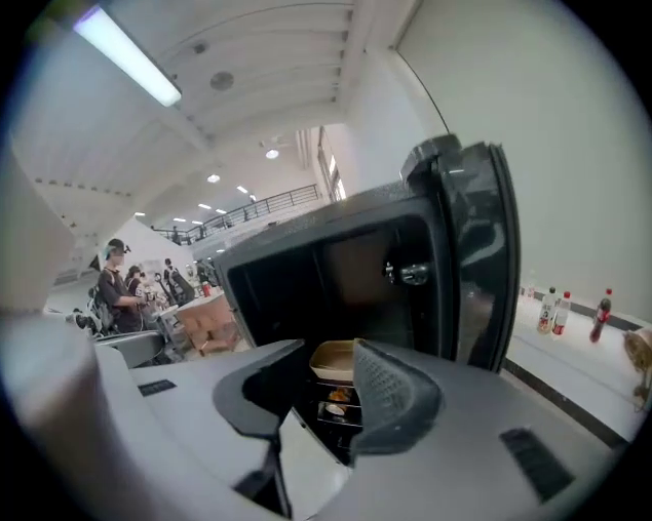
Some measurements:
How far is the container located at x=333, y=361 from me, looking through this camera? 40.3 cm.
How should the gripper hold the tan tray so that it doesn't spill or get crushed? Grip gently and keep it level.
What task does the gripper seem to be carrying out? It seems to be moving a tan tray into or out of an open black appliance.
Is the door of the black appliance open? Yes, the appliance's door is standing open.
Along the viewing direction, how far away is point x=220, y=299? 194.4 cm.
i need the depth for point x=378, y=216 15.4 cm.
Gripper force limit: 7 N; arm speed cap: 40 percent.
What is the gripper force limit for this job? The gripper force limit is 7 N.
